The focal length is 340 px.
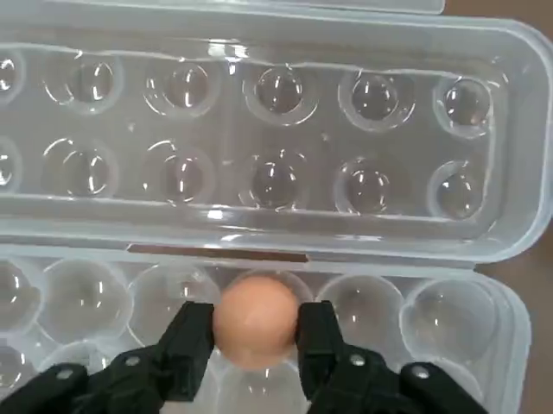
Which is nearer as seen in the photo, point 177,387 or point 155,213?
point 177,387

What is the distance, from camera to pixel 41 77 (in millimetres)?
161

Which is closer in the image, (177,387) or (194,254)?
(177,387)

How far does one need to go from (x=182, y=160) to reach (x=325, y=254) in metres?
0.08

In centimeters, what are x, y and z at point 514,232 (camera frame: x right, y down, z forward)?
(11.2, 1.0, 15.7)

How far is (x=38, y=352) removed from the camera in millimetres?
178

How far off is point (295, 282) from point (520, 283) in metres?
0.14

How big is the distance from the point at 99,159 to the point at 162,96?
4.5 centimetres

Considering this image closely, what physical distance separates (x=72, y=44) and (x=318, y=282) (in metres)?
0.17

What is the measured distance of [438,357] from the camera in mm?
181

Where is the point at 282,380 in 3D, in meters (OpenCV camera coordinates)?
(0.002, 0.094, 0.182)

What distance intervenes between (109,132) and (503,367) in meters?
0.23

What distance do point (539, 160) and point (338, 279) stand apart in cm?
10.9

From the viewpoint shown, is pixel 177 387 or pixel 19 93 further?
pixel 19 93

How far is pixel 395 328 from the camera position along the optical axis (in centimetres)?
17.9

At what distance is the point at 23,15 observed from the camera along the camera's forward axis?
0.502 feet

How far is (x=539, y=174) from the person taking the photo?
0.15 meters

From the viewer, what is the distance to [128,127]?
0.17m

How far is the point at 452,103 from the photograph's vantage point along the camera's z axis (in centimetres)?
16.6

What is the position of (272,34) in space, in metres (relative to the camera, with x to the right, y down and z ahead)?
(-0.003, -0.083, 0.157)

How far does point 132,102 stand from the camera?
16.3cm
